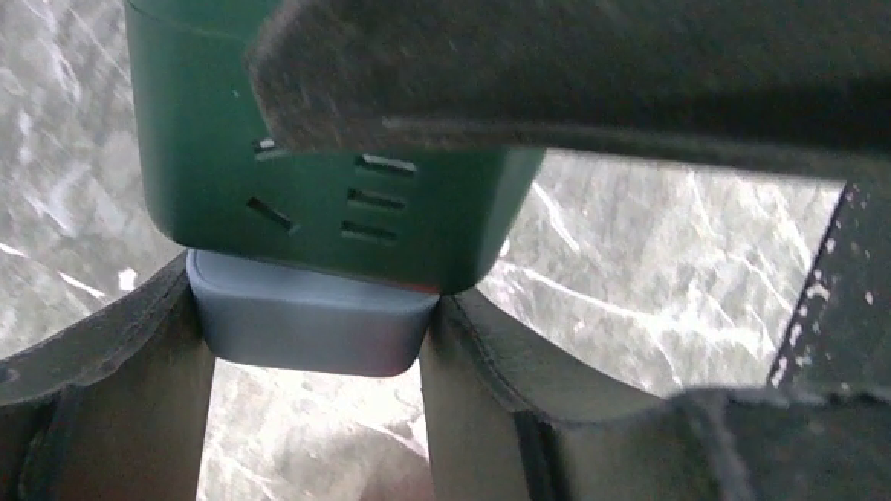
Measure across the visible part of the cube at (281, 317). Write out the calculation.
Real span ≈ 4.1 cm
Edge pixels: (196, 302), (421, 343)
Apparent span = √((421 − 196)² + (343 − 302)²) = 229 px
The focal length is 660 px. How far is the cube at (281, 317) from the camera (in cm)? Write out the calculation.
Depth = focal length × real span ÷ apparent span = 660 × 4.1 ÷ 229 = 11.8 cm
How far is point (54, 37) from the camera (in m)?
0.235
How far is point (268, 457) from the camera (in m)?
0.240
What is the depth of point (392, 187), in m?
0.088
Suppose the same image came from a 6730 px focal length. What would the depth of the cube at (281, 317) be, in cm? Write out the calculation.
Depth = focal length × real span ÷ apparent span = 6730 × 4.1 ÷ 229 = 120.5 cm
